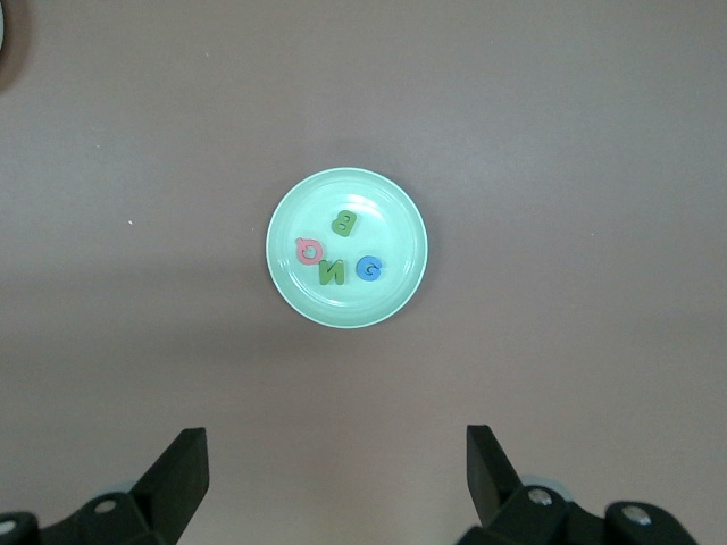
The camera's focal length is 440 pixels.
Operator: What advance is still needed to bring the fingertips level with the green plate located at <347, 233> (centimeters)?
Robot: ~40.2 cm
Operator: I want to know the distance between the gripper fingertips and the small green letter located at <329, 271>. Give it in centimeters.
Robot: ~40.4 cm
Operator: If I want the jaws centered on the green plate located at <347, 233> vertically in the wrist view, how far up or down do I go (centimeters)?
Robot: up 6.5 cm
